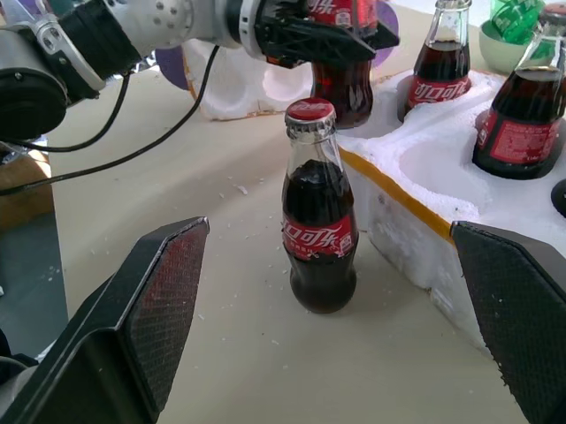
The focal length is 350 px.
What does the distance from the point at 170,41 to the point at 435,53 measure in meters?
0.232

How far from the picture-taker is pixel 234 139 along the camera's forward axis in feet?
1.675

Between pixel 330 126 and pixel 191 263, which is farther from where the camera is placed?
pixel 330 126

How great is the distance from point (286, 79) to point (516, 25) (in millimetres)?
351

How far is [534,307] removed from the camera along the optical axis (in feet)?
0.217

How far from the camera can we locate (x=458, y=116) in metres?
0.302

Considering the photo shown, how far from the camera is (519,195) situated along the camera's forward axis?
0.263 m

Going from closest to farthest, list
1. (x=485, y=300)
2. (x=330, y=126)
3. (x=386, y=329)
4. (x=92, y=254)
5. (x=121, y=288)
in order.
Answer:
(x=121, y=288)
(x=485, y=300)
(x=330, y=126)
(x=386, y=329)
(x=92, y=254)

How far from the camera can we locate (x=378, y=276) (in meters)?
0.313

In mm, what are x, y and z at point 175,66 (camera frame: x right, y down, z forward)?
(-154, -214, 513)

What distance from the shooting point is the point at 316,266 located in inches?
9.78

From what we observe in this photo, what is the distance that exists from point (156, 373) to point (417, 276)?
251mm

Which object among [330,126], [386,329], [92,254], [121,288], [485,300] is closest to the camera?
[121,288]

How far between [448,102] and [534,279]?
0.294m

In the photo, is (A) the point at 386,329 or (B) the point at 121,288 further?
(A) the point at 386,329

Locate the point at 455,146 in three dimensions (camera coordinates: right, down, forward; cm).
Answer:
(14.5, -5.4, 28.7)

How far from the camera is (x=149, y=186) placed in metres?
0.448

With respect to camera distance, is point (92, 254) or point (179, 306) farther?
point (92, 254)

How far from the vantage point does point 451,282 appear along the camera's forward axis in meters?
0.237

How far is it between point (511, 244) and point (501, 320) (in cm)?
1.7

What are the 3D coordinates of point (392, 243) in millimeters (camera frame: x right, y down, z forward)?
(93, 26, 288)

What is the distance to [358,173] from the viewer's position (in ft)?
0.915

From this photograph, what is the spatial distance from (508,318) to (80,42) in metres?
0.322
